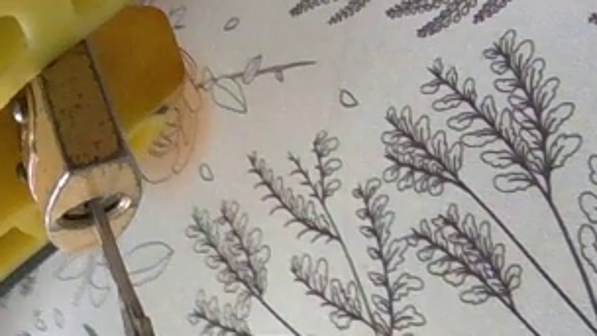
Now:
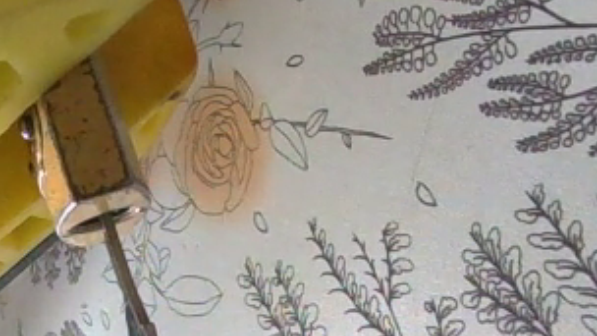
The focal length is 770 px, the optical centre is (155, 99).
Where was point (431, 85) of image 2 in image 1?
[346, 8]
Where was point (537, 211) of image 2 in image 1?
[437, 81]
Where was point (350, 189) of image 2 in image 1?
[284, 116]
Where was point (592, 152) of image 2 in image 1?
[475, 20]
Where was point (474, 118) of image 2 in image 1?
[382, 24]
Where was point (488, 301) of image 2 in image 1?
[405, 170]
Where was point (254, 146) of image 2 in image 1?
[198, 107]
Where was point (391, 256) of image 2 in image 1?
[322, 161]
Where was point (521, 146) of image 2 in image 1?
[421, 33]
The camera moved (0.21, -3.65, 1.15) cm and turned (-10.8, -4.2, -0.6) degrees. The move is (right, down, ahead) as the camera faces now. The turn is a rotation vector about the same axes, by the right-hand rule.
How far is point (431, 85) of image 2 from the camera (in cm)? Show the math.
Match in image 1: (346, 8)
Lens distortion: small
Without the rotation = (346, 8) rotated by (10.8, 4.2, 0.6) degrees = (419, -146)
Shift in y = -146 - 85 = -231 px
Pixels from centre = -146 - 99 = -245 px
Depth = (focal length * move down - pixels from centre * move ahead) / shift = (770 * (-3.65) - (-245) * 1.15) / (-231) = (-2810.5 - (-281.75)) / (-231) = -2528.75 / (-231) = 10.9 cm
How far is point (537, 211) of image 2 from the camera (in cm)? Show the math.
Match in image 1: (437, 81)
Lens distortion: small
Without the rotation = (437, 81) rotated by (10.8, 4.2, 0.6) degrees = (511, -66)
Shift in y = -66 - 211 = -277 px
Pixels from centre = -66 - 99 = -165 px
Depth = (focal length * move down - pixels from centre * move ahead) / shift = (770 * (-3.65) - (-165) * 1.15) / (-277) = (-2810.5 - (-189.75)) / (-277) = -2620.75 / (-277) = 9.5 cm
